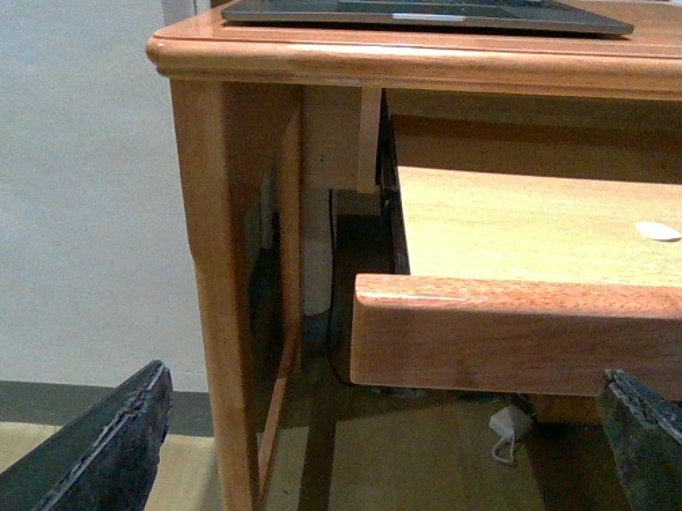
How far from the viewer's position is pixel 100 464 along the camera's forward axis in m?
0.074

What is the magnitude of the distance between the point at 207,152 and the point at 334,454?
72.5 centimetres

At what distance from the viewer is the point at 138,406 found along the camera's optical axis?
0.273ft

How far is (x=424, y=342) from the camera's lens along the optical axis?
217mm

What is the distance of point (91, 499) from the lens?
2.82 inches

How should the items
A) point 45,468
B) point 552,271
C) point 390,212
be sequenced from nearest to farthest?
point 45,468, point 552,271, point 390,212

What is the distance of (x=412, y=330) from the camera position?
215 mm

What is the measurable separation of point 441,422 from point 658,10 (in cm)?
75.3

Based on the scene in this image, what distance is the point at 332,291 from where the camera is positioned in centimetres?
109.9

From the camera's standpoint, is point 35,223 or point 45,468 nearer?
point 45,468

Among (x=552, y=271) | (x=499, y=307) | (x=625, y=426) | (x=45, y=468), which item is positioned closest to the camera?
(x=45, y=468)

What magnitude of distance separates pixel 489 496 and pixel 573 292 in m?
0.808

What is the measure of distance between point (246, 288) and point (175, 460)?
0.590 m

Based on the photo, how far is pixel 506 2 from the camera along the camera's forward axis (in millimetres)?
513

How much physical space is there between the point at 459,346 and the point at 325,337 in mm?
945

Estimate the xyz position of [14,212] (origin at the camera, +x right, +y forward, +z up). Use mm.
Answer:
(-448, 734, 58)

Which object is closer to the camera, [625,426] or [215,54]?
[625,426]

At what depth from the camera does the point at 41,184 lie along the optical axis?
71.3 cm

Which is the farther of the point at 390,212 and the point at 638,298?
the point at 390,212

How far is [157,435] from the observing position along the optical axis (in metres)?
0.093

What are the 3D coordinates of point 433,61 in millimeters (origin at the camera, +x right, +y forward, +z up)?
(58, 340, 121)

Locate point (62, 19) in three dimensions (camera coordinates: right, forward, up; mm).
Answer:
(-316, 616, 269)

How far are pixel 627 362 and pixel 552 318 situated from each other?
3.9cm
